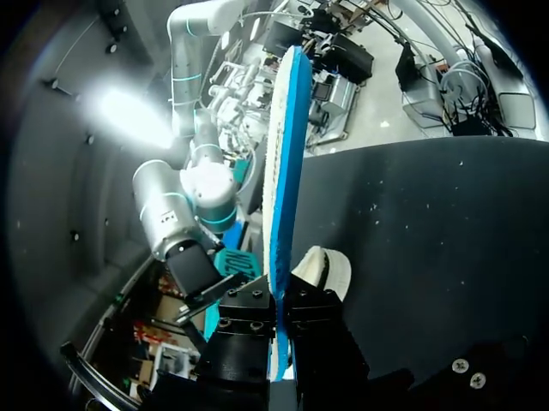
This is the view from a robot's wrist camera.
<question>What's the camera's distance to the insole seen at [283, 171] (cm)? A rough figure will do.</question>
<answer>The distance between the camera and the insole seen at [283, 171] comes out to 6cm.</answer>
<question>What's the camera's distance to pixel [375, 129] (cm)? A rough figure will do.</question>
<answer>The distance between the camera and pixel [375, 129] comes out to 126cm.</answer>
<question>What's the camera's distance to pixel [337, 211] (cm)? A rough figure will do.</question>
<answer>The distance between the camera and pixel [337, 211] comes out to 31cm.</answer>
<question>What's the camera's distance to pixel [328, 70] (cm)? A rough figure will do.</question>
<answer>The distance between the camera and pixel [328, 70] comes out to 160cm.</answer>
